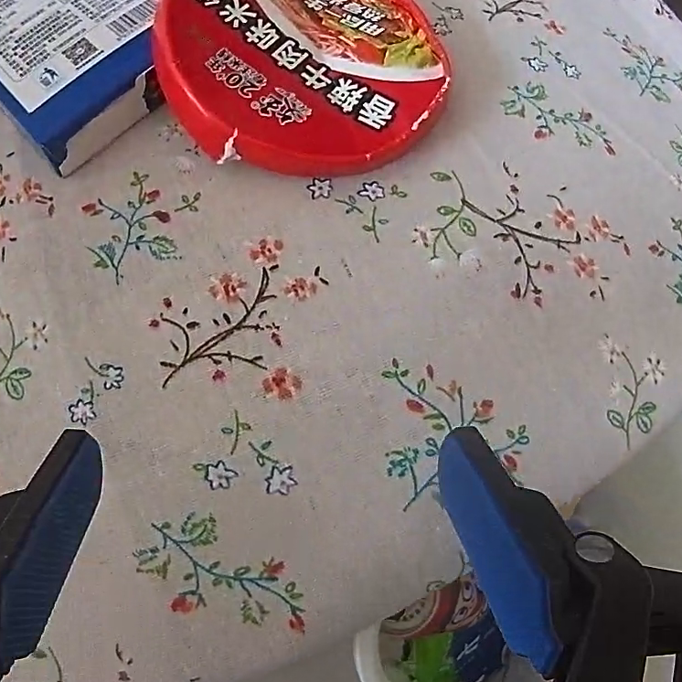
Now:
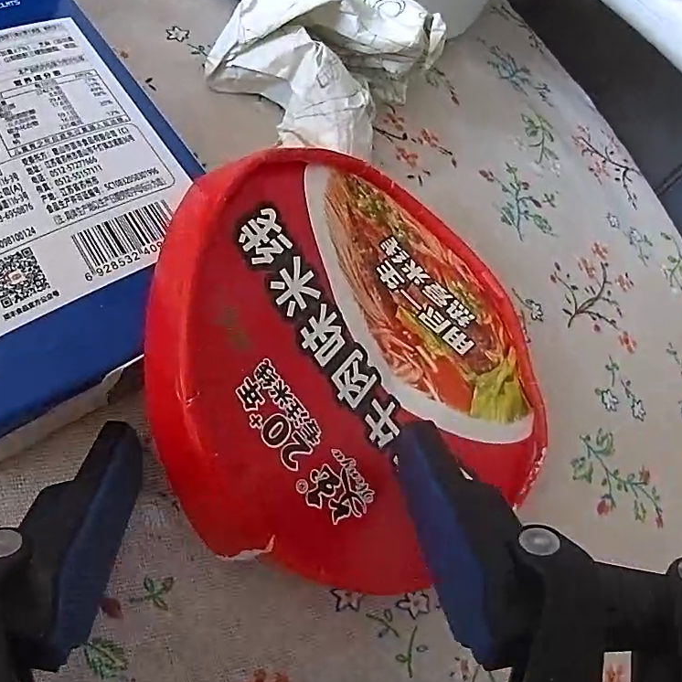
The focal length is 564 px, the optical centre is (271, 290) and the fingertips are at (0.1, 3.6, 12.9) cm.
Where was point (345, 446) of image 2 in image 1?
[286, 86]
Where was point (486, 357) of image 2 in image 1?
[396, 35]
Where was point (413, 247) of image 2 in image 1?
out of view
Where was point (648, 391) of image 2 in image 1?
[582, 59]
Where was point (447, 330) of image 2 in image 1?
[362, 24]
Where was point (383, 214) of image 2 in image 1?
out of view
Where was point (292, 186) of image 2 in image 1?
out of view
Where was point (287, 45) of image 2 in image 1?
out of view
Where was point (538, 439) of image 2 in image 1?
[449, 80]
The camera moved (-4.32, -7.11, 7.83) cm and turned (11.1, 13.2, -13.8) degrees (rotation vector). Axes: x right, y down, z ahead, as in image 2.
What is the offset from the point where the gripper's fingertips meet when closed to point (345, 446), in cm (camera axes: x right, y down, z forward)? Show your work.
Same point in image 1: (286, 86)
Lens distortion: small
Corrected for the turn = (286, 86) rotated by (-11.1, -13.2, 13.8) degrees = (192, 194)
Parallax in y = 194 - 446 = -252 px
Pixels from centre = 194 - 290 = -96 px
Depth = (focal length · move down - pixels from centre · move ahead) / parallax = (564 · (-7.11) - (-96) · 7.83) / (-252) = (-4010.04 - (-751.68)) / (-252) = -3258.36 / (-252) = 12.9 cm
Right of the camera = (x - centre x) · depth / focal length = (345 - 271) · 12.9 / 564 = 1.7 cm
Down from the camera = (y - centre y) · depth / focal length = (446 - 290) · 12.9 / 564 = 3.6 cm
From the fingertips = (right, down, depth) - fingertips = (1.7, 3.6, 12.9) - (0.1, 3.6, 12.9) = (1.6, 0.0, 0.0) cm
Would the fingertips close on that exact spot? yes
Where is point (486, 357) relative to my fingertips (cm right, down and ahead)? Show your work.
Same point in image 1: (396, 35)
Lens distortion: noticeable, but triangulation still works here
Corrected for the turn = (396, 35) rotated by (-11.1, -13.2, 13.8) degrees = (301, 181)
Parallax in x = 301 - 486 = -185 px
Pixels from centre = 301 - 271 = 30 px
Depth = (focal length · move right - pixels from centre · move ahead) / parallax = (564 · (-4.32) - 30 · 7.83) / (-185) = (-2436.48 - 234.9) / (-185) = -2671.38 / (-185) = 14.4 cm
Right of the camera ≈ 5.9 cm
Down from the camera ≈ 1.8 cm
From the fingertips = (right, down, depth) - fingertips = (5.9, 1.8, 14.4) - (0.1, 3.6, 12.9) = (5.8, -1.8, 1.5) cm
Would the fingertips close on that exact spot? no
